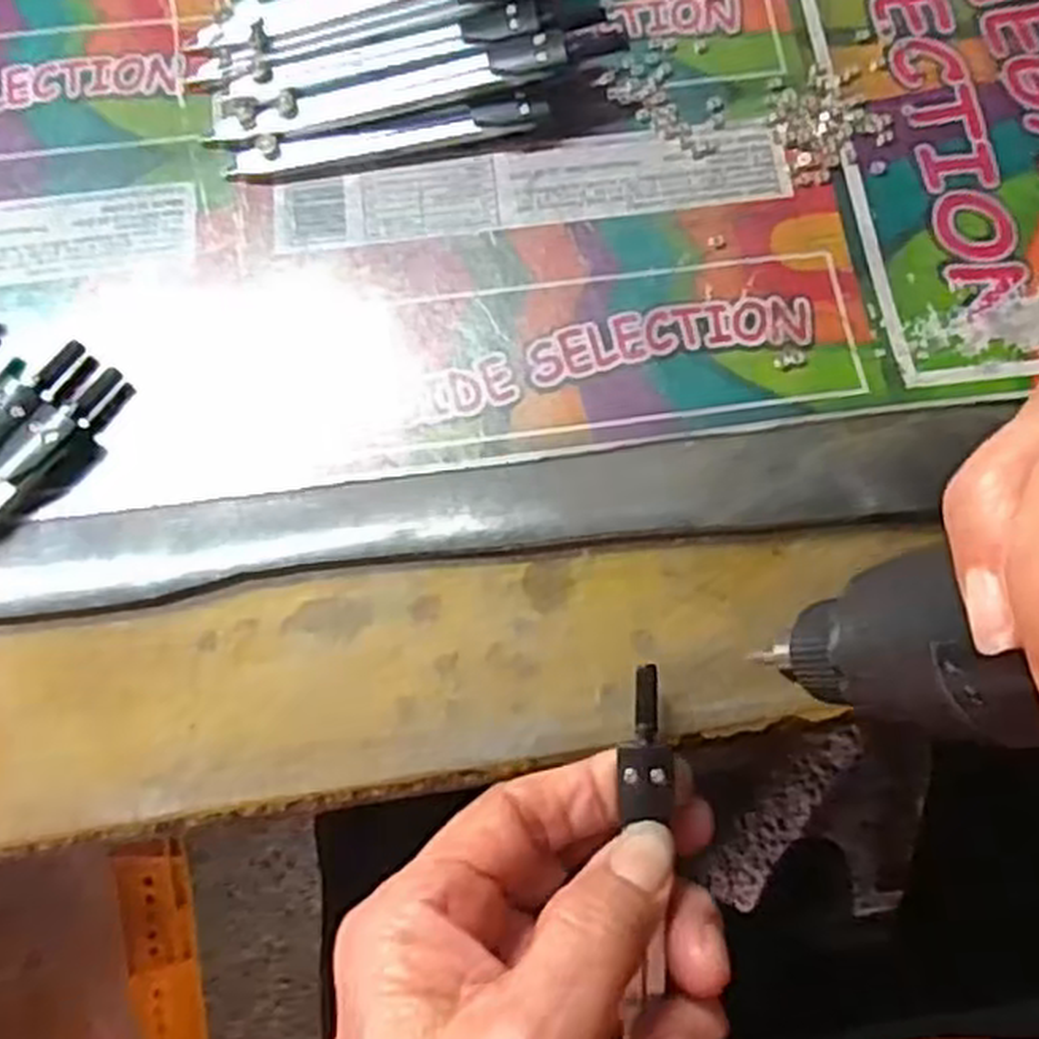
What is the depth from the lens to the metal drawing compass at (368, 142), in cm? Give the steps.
Edge pixels: (228, 163), (548, 115)
Actual size parallel to the image plane ≈ 9.8 cm
Size in pixels = √((548 - 228)² + (163 - 115)²) = 324 px
Focal length ≈ 990 px
Distance from the camera = focal length · actual size / size in pixels = 990 · 9.8 / 324 = 29.9 cm
